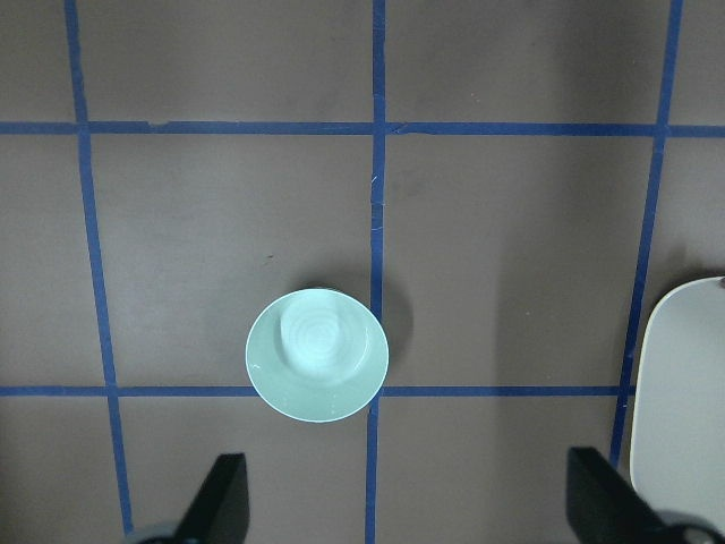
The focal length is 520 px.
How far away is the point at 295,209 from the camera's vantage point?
1.473ft

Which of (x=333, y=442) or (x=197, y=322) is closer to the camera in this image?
(x=197, y=322)

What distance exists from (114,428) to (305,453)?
0.598ft

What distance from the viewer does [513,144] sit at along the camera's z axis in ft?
1.44

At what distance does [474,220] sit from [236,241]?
207mm

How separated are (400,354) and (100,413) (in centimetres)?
28.9

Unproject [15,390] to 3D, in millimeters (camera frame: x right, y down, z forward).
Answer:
(-330, 114, 485)

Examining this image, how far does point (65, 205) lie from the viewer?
44.4cm

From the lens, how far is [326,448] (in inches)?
19.93

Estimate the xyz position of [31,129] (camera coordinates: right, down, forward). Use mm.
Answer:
(-278, -114, 429)

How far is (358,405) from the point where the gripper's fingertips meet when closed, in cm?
29.5

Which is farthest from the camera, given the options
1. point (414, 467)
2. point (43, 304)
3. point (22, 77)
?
point (414, 467)

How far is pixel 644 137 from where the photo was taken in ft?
1.44

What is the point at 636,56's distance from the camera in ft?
1.39

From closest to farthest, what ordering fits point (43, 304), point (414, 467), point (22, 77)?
point (22, 77) < point (43, 304) < point (414, 467)

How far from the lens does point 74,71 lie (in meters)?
0.42

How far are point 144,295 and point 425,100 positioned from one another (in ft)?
0.97

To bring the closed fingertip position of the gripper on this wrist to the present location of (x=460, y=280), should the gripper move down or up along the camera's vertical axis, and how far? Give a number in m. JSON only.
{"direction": "up", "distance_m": 0.049}

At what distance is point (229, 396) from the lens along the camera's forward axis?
19.33 inches

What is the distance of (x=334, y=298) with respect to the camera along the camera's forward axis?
0.47 m

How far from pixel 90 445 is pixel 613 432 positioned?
1.660 ft

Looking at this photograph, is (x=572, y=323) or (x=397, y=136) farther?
(x=572, y=323)

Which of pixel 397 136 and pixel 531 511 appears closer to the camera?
pixel 397 136

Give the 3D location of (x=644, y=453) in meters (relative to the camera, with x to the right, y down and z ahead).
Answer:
(0.268, 0.181, 0.509)

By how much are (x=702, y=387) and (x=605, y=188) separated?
0.712ft

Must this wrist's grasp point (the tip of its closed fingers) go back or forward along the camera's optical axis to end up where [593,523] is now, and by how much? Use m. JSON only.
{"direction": "back", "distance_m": 0.031}

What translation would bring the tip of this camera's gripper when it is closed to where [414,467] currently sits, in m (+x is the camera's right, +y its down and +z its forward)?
(0.033, 0.135, 0.353)
